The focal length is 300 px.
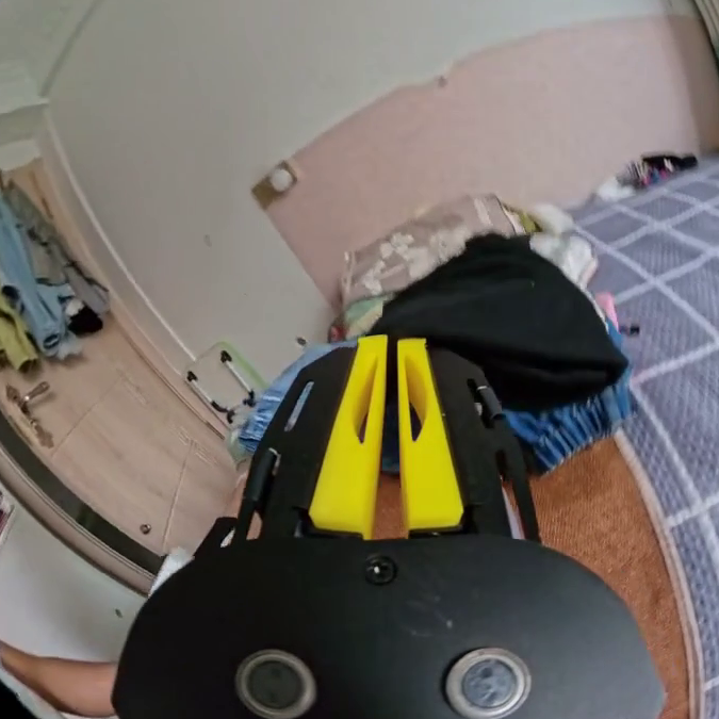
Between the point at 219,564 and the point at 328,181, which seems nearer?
the point at 219,564

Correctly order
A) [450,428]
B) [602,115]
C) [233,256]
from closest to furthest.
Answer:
[450,428]
[602,115]
[233,256]

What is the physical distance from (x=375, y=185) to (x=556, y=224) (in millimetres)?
596

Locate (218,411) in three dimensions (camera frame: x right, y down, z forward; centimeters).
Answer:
(-80.6, 29.9, 161.5)

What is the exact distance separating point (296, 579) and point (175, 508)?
138.1cm

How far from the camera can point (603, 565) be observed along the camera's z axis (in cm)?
19.2

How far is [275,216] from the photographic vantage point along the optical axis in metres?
1.006

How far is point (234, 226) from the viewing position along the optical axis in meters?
1.054

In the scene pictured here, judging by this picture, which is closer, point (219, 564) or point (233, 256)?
point (219, 564)

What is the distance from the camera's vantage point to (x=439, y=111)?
0.721m

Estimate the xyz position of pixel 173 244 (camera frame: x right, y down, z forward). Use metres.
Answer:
(-0.827, -0.477, 1.120)

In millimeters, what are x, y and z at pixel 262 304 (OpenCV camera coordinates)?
(-416, -228, 1230)

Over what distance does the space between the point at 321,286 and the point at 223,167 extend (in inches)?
23.66

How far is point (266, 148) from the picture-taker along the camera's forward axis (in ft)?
2.870

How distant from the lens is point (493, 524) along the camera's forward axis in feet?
0.182

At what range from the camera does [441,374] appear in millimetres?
95

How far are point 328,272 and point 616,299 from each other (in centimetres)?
93.5

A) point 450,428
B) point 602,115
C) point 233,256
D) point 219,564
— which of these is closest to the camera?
point 219,564

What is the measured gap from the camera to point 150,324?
4.519 ft

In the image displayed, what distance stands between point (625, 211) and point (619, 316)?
1.674ft

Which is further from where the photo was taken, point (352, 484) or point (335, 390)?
point (335, 390)

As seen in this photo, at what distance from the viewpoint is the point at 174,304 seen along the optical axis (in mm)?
1293

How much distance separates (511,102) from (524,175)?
0.831 ft
